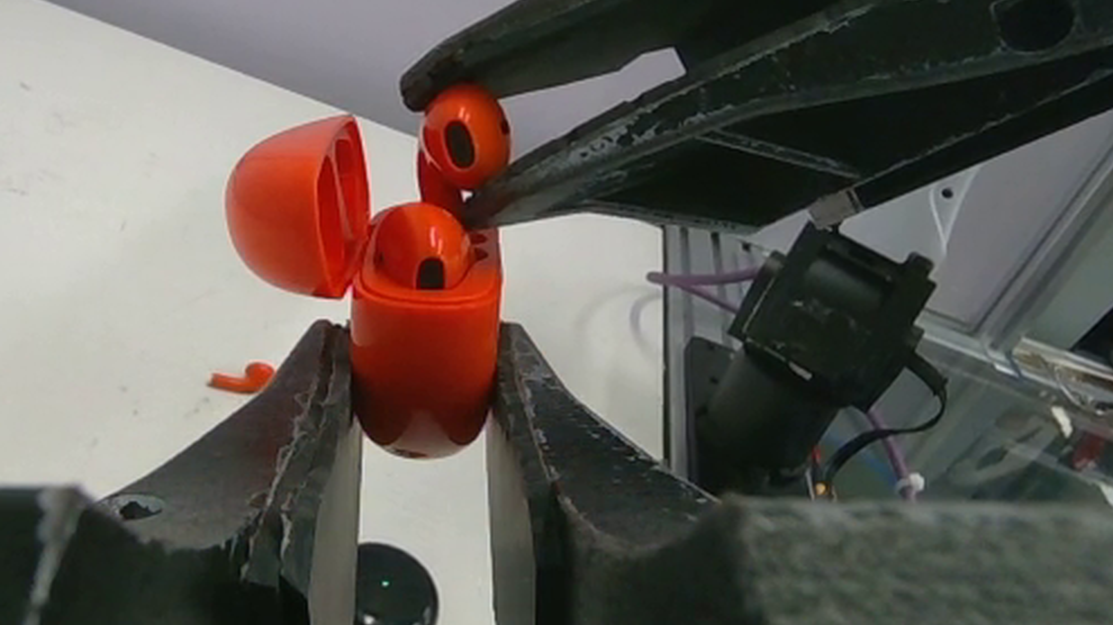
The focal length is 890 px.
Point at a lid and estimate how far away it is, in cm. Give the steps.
Pixel: (297, 192)
Endpoints: (296, 129), (296, 291)
Size in pixels = 291 - 129 = 162 px
True size ≈ 2.3 cm
Distance = focal length * true size / size in pixels = 890 * 2.3 / 162 = 12.6 cm
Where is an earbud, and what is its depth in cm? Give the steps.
Pixel: (462, 129)
Endpoints: (436, 96), (496, 173)
Size in pixels = sqrt((496 - 436)^2 + (173 - 96)^2) = 98 px
True size ≈ 1.4 cm
Distance = focal length * true size / size in pixels = 890 * 1.4 / 98 = 12.7 cm
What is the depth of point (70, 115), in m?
0.634
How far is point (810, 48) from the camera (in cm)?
12.1
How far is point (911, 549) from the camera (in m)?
0.033
